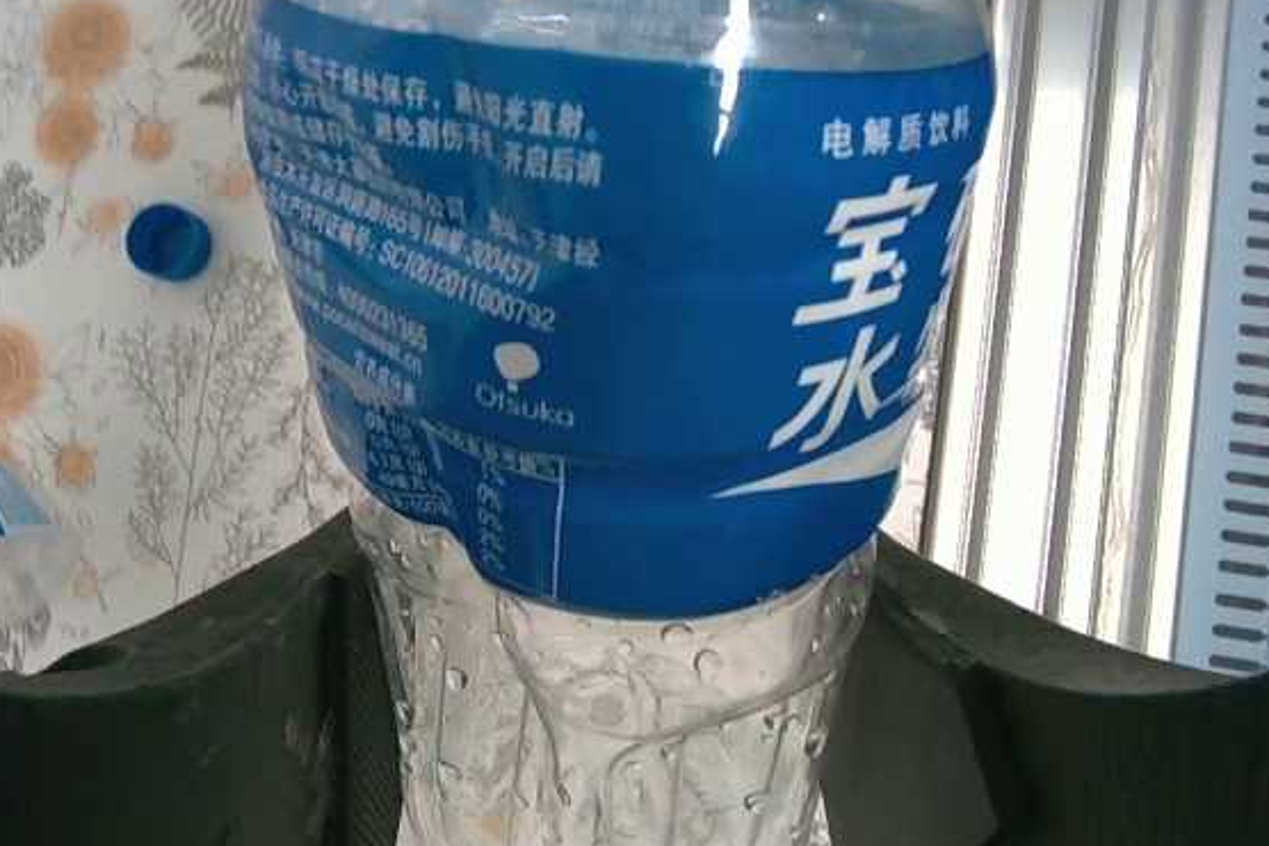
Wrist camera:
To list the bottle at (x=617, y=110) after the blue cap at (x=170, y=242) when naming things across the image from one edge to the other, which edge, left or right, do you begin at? Left.
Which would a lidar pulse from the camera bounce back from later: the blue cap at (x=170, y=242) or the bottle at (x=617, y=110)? The blue cap.
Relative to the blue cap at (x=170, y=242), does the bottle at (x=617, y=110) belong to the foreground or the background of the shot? The foreground.
